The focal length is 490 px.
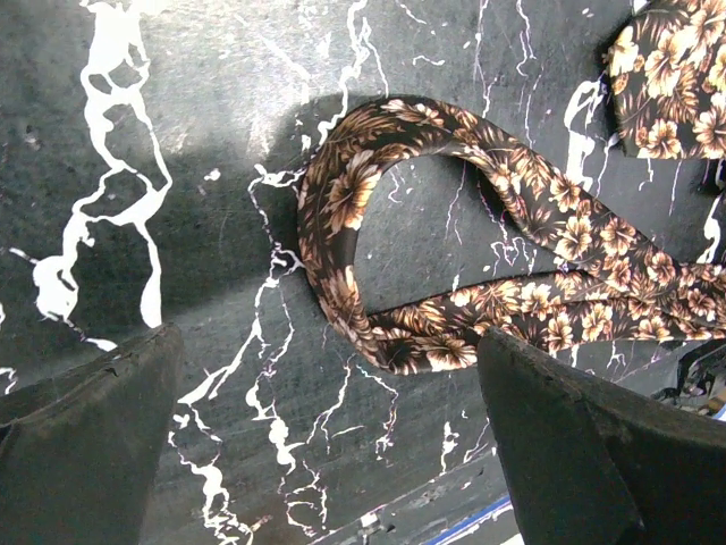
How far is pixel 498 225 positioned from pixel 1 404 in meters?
0.20

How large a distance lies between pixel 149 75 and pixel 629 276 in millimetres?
264

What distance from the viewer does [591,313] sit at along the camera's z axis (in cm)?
28.4

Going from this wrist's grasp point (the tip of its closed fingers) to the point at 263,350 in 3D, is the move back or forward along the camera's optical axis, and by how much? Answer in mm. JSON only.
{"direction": "forward", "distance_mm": 40}

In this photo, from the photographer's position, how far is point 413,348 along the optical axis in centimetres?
19.4

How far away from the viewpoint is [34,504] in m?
0.07

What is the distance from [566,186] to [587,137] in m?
0.03

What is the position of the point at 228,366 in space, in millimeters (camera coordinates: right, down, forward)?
(-51, 36, 183)

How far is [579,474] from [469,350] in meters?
0.12

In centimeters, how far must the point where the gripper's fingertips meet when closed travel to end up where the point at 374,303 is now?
6.1

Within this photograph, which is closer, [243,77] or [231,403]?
[243,77]

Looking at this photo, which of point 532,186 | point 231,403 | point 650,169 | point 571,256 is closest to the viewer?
point 231,403

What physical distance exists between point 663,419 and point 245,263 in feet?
0.42

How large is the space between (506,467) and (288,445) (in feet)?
0.39

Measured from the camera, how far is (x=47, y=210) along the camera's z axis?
0.427 feet

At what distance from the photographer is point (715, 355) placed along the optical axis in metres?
0.42

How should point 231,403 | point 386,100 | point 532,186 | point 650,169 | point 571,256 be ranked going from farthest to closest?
point 650,169 > point 571,256 > point 532,186 > point 231,403 > point 386,100

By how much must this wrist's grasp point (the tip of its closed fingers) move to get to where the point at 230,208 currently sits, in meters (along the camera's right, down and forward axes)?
(-0.033, -0.040, 0.009)

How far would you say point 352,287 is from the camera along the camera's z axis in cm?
15.1

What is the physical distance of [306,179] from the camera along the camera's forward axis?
163 mm

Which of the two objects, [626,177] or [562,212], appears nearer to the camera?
[562,212]

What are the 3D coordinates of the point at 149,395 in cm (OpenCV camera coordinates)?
(-5.3, 3.1, 11.9)

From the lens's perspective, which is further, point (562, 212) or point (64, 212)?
point (562, 212)

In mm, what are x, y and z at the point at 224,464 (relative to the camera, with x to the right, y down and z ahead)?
(-59, 82, 204)

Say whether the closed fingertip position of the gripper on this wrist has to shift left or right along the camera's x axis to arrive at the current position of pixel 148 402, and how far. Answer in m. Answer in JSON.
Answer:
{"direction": "left", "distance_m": 0.043}

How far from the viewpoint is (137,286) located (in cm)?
15.3

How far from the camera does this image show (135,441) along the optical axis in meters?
0.11
